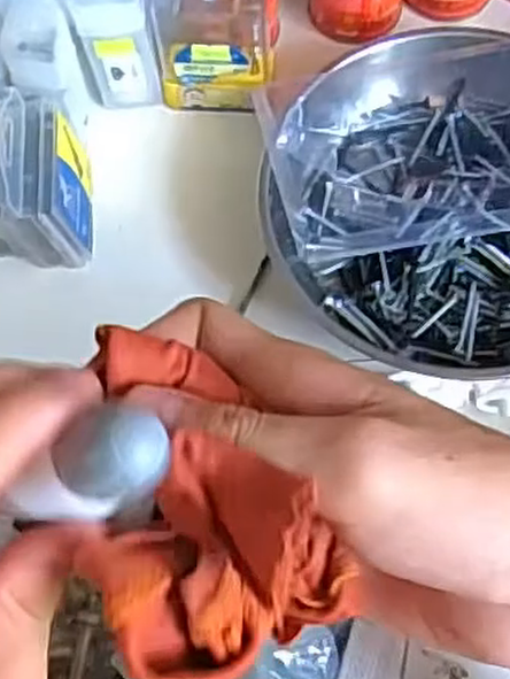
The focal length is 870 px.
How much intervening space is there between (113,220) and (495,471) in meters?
0.328

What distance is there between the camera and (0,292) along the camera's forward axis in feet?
1.595

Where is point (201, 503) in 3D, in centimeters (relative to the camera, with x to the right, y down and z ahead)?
(-1.2, 3.8, 20.1)

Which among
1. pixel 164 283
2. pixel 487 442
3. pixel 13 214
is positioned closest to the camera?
pixel 487 442

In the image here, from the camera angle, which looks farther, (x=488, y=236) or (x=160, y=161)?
(x=160, y=161)

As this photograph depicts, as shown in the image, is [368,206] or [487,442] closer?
[487,442]

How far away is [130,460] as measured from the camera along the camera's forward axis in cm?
18.7

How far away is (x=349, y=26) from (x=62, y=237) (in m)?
0.215

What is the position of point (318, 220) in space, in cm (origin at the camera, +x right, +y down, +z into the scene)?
(3.4, -6.4, 46.4)

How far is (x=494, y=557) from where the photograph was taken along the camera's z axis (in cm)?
19.9

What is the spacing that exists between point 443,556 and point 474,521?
11 millimetres

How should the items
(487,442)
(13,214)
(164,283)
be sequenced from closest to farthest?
1. (487,442)
2. (13,214)
3. (164,283)

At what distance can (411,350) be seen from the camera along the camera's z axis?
0.429m

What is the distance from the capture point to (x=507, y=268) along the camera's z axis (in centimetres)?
43.3

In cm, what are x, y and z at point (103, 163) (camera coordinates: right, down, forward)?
(-8.6, -10.0, 49.3)

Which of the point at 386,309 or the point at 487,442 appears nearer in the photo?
the point at 487,442

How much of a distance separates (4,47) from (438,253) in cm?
24.1

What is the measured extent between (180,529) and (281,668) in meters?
0.450

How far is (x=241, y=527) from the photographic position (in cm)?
19.8

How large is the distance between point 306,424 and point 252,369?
0.114 feet

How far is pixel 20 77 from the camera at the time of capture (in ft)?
1.466

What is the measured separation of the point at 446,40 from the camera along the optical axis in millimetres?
476

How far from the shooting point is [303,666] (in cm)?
61.6
